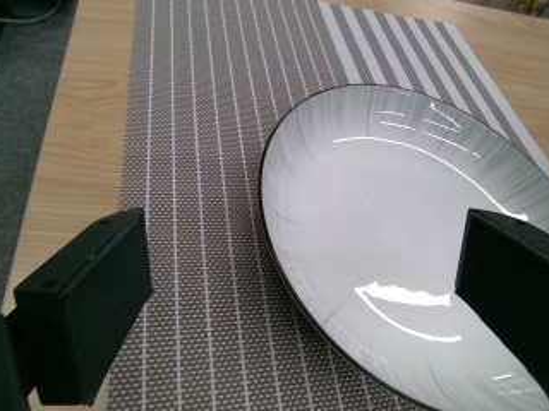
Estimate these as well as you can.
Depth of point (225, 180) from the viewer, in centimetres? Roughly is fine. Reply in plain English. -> The camera is separated from point (225, 180) by 20 centimetres.
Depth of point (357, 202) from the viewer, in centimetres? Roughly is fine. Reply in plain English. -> The camera is separated from point (357, 202) by 21 centimetres.
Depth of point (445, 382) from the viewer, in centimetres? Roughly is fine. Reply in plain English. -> The camera is separated from point (445, 382) by 15 centimetres.
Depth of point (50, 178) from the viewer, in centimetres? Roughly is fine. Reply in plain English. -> The camera is separated from point (50, 178) by 17 centimetres.
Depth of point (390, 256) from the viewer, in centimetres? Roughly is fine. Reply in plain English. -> The camera is separated from point (390, 256) by 20 centimetres.
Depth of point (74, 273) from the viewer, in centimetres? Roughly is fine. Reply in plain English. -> The camera is separated from point (74, 273) by 6 centimetres.
